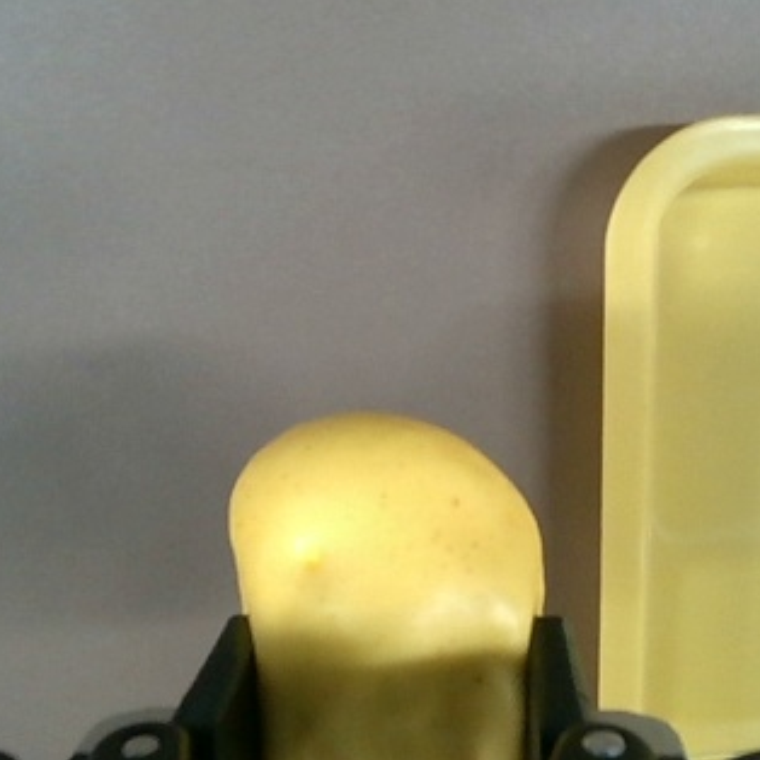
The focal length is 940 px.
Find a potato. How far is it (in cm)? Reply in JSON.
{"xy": [386, 683], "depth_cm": 12.7}
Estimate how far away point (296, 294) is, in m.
0.286
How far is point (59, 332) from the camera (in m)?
0.281
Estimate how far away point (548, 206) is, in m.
0.287
